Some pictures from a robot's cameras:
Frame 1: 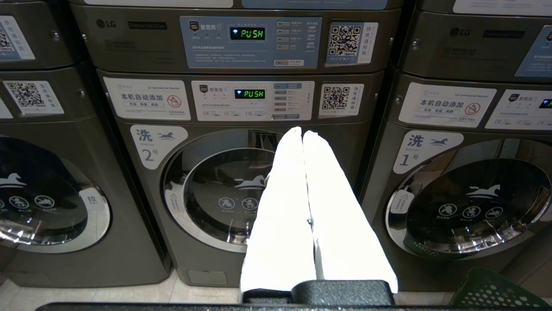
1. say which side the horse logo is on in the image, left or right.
Left
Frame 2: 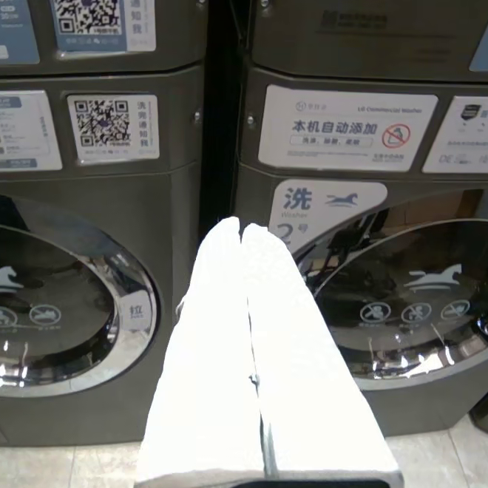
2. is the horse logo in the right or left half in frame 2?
Right
